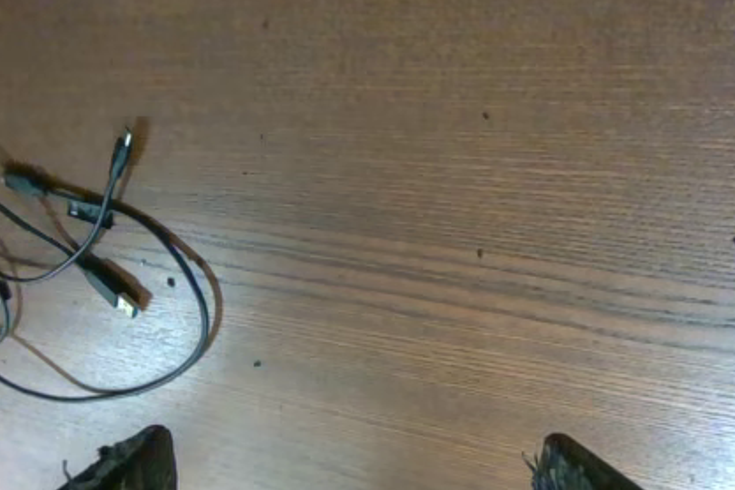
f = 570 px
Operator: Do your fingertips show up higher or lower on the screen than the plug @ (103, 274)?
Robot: lower
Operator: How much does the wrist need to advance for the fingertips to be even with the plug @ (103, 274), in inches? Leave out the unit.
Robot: 9.2
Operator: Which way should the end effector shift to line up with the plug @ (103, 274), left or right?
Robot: left
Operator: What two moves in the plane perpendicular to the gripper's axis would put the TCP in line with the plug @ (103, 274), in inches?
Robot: left 6.2, down 3.4
